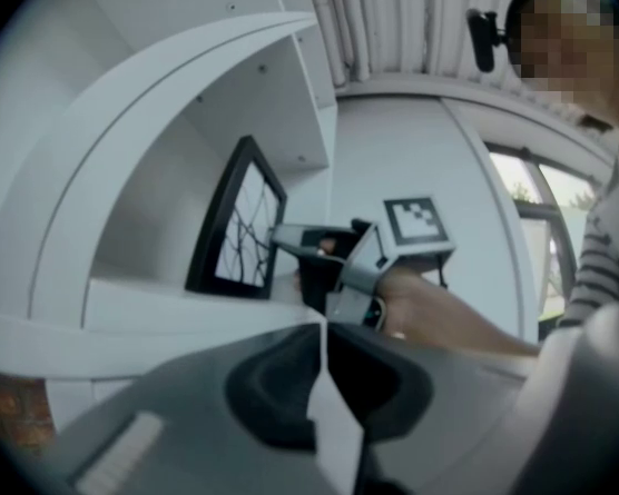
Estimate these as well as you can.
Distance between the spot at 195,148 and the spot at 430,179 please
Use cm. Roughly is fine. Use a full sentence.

In the real scene, the spot at 195,148 and the spot at 430,179 are separated by 92 centimetres, point to point.

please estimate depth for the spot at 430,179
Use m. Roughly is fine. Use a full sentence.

The estimated depth of the spot at 430,179 from the camera is 0.67 metres.

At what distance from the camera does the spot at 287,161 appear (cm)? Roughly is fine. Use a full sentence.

The camera is separated from the spot at 287,161 by 34 centimetres.

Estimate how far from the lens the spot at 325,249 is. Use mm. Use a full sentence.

The camera is separated from the spot at 325,249 by 167 millimetres.

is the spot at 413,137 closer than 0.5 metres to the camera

No.

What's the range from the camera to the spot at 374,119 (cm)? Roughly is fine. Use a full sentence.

Relative to the camera, the spot at 374,119 sits at a depth of 92 centimetres.

